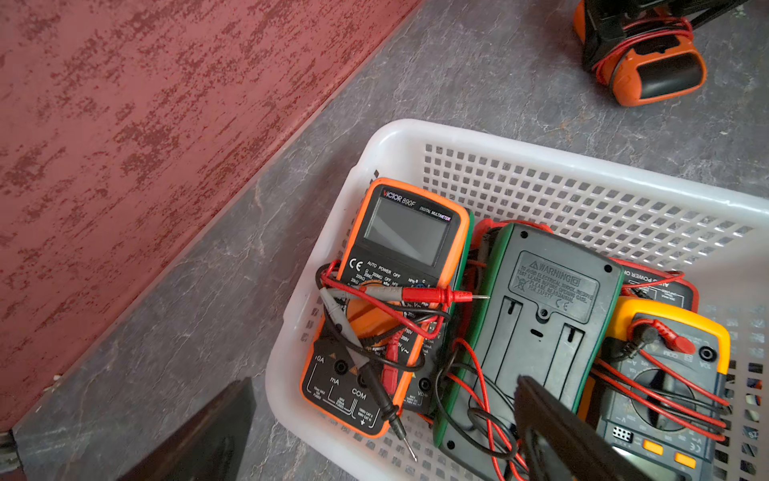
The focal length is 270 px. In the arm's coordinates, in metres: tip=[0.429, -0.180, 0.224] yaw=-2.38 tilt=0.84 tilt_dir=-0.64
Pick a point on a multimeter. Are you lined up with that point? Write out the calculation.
Multimeter: pixel (407, 241)
Going straight down, the gripper lands at: (408, 370)
Offset right in the picture: about 0.003 m
Offset up in the picture: about 0.081 m
Picture right, in the arm's axes = (cos(yaw), sin(yaw)) = (cos(-2.38), sin(-2.38)) = (-0.724, -0.690)
Picture up, in the arm's axes = (-sin(yaw), cos(yaw)) = (0.690, -0.724)
Move = offset right * picture right + offset up * picture up = 0.003 * (-0.724, -0.690) + 0.081 * (0.690, -0.724) = (0.054, -0.061) m
Target = tip + move = (0.429, -0.180) + (0.054, -0.061) = (0.483, -0.241) m
Length of the move = sqrt(0.054^2 + (-0.061)^2) = 0.081 m
Lined up (within 0.02 m)? 0.081 >= 0.02, so no
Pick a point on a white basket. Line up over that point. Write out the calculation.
White basket: pixel (661, 221)
Going straight down, the gripper lands at: (408, 370)
Offset right in the picture: about 0.210 m
Offset up in the picture: about 0.104 m
Picture right, in the arm's axes = (cos(yaw), sin(yaw)) = (cos(-2.38), sin(-2.38)) = (-0.724, -0.690)
Picture up, in the arm's axes = (-sin(yaw), cos(yaw)) = (0.690, -0.724)
Move = offset right * picture right + offset up * picture up = 0.210 * (-0.724, -0.690) + 0.104 * (0.690, -0.724) = (-0.080, -0.220) m
Target = tip + move = (0.429, -0.180) + (-0.080, -0.220) = (0.349, -0.400) m
Length of the move = sqrt((-0.080)^2 + (-0.220)^2) = 0.234 m
Lined up to begin with (within 0.02 m)? 0.234 >= 0.02, so no
